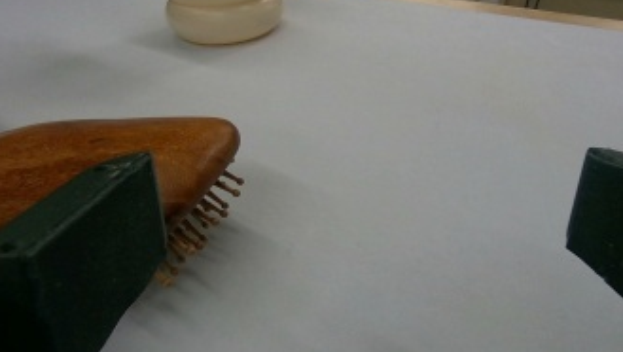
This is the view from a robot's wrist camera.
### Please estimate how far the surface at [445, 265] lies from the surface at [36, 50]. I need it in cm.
It comes to 39.3 cm.

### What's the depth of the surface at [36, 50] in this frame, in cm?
Estimated at 37.4 cm.

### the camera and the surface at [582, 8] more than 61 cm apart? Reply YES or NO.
YES

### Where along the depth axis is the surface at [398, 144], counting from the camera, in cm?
Roughly 22.4 cm from the viewpoint.

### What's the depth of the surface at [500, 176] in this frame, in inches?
Somewhere near 7.7 in.

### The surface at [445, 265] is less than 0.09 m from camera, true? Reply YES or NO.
NO

